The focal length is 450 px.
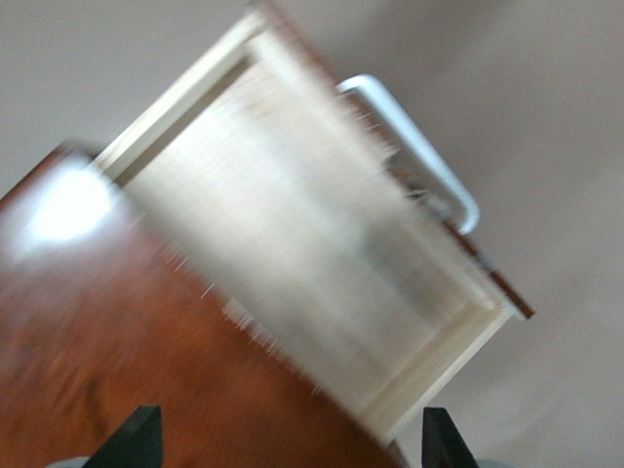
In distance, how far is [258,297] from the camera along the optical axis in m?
0.386

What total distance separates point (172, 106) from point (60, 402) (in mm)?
213

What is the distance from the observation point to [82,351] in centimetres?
28.8

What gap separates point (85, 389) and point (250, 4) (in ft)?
1.299

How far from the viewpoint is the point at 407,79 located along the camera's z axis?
0.504m

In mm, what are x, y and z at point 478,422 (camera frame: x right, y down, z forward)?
(224, 253, 579)

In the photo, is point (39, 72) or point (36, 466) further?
point (39, 72)

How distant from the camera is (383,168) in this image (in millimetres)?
351

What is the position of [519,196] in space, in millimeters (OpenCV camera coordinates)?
(255, -46, 543)

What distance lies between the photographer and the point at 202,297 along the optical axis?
0.295 metres

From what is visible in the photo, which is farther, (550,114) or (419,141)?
(550,114)

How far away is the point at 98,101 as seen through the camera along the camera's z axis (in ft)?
1.520

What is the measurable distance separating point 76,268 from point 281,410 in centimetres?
16.7

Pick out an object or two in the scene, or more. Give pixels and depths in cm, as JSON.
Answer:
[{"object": "drawer", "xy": [295, 246], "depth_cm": 39.4}]

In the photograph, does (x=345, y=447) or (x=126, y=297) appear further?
(x=345, y=447)

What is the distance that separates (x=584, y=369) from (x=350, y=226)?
1.428 ft

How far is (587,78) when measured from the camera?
53.4cm

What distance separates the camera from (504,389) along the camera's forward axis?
0.578m
